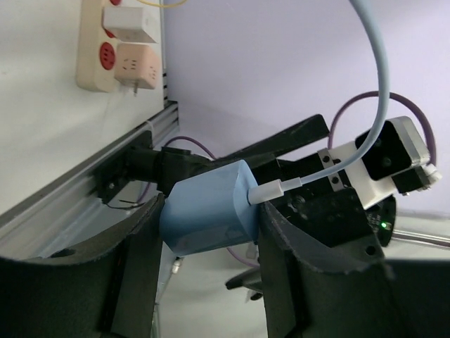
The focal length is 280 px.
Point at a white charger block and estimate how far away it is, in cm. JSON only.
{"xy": [131, 24], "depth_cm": 35.6}
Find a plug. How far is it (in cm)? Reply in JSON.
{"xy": [138, 63], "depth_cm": 44.2}
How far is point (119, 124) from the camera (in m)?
0.49
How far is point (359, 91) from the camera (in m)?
0.66
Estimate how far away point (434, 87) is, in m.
0.63
